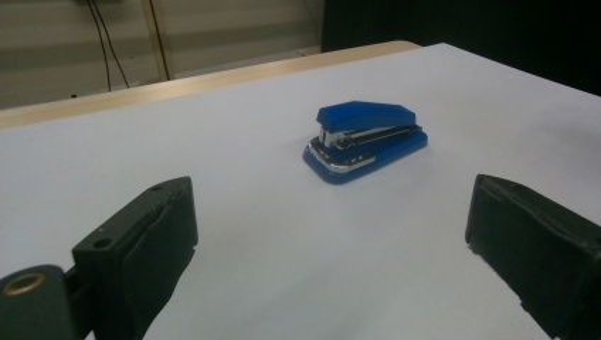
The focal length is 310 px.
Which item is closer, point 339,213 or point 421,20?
point 339,213

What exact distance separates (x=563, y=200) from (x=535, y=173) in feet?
0.122

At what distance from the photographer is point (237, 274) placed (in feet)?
0.669

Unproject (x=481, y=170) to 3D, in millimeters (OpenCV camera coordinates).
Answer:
(179, 0, 304)

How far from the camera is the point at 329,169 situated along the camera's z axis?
274 mm

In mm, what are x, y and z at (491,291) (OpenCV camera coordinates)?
(127, 81, 204)

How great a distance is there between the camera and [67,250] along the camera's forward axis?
8.27 inches

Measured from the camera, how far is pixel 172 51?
1381 mm

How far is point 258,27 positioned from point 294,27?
0.215m

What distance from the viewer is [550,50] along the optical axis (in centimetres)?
73.6

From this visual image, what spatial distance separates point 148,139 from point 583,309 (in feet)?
1.095

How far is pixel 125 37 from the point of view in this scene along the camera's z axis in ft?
4.049

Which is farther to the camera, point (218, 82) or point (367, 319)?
point (218, 82)

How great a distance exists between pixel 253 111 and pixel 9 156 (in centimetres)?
23.4

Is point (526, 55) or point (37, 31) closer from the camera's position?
point (526, 55)

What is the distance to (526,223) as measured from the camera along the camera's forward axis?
72mm

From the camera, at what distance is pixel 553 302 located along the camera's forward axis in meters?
0.066

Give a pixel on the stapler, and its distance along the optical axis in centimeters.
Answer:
[367,139], 29.0 centimeters
